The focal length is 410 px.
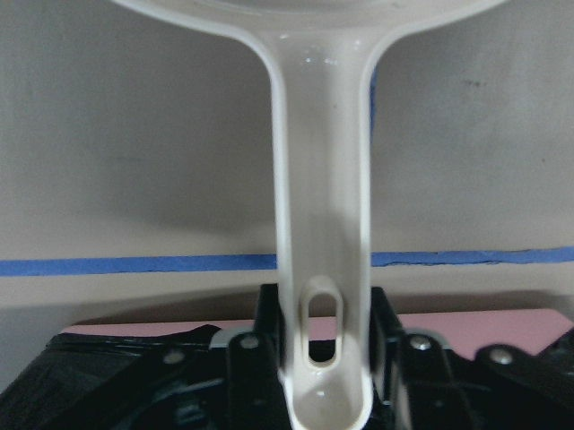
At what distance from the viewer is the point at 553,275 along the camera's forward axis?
0.767ft

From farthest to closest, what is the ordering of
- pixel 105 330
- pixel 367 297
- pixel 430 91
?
1. pixel 105 330
2. pixel 430 91
3. pixel 367 297

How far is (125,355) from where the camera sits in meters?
0.199

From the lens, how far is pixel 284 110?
0.141 metres

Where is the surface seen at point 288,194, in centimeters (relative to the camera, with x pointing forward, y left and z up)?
(14.5, 0.1, 0.7)

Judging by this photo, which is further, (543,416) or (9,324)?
(9,324)

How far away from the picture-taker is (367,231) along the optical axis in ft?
0.473

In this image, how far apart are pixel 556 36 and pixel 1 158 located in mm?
267

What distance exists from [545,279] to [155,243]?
8.49 inches

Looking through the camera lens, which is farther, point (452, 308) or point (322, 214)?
point (452, 308)

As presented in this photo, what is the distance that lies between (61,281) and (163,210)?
0.223 feet

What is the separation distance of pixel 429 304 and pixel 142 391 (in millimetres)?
182

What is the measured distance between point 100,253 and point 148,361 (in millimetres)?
129

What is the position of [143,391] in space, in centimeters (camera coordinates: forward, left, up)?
(9.1, 3.2, -3.9)

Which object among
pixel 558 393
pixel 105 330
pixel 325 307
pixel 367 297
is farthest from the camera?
pixel 105 330

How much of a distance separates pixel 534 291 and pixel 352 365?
0.146 meters

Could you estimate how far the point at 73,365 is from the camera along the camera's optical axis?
0.630ft

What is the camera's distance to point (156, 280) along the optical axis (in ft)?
0.720

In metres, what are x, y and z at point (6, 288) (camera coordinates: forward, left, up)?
(0.215, 0.148, -0.039)

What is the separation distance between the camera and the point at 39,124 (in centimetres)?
19.1

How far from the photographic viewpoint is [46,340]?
0.746ft

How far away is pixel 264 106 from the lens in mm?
194

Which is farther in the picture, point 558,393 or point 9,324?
point 9,324
